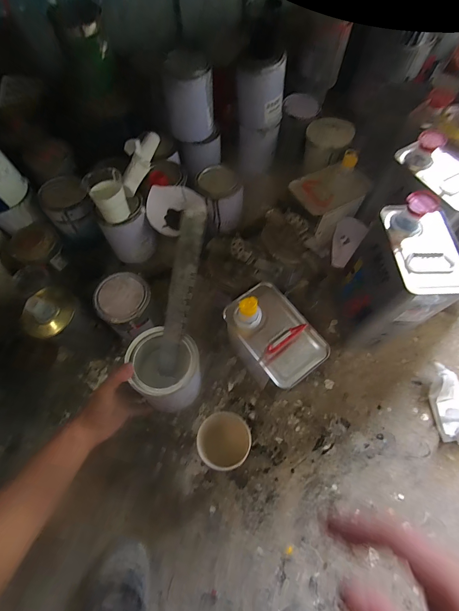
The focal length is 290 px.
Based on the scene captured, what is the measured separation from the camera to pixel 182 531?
0.515m

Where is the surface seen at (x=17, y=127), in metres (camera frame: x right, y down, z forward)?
(-0.472, -0.396, 0.650)

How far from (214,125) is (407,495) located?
2.856ft

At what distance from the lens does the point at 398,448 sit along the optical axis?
56.9 centimetres

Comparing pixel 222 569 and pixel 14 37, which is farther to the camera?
pixel 14 37

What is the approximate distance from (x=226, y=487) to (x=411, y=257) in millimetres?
508

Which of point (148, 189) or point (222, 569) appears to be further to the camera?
point (148, 189)

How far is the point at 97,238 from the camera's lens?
67.9cm

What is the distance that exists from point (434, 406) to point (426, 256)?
336mm

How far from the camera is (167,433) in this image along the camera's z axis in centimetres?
58.2

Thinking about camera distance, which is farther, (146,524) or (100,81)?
(100,81)

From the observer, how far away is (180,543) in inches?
20.03

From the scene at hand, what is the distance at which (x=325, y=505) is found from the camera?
52.8 centimetres

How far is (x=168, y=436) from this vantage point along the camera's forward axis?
579 mm

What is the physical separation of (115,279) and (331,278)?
1.436ft

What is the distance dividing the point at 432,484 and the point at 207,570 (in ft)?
1.414

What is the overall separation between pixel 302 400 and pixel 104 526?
1.399 ft

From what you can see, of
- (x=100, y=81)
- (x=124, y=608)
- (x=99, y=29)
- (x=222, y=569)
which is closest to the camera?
(x=124, y=608)

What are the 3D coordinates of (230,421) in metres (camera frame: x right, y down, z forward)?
(0.002, 0.224, 0.565)

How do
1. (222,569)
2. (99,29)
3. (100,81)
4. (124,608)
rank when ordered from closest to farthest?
(124,608) < (222,569) < (99,29) < (100,81)

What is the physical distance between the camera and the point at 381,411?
0.597 meters

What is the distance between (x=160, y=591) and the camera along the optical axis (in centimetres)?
48.3

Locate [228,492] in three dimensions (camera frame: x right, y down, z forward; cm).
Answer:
(-0.2, 34.5, 53.9)
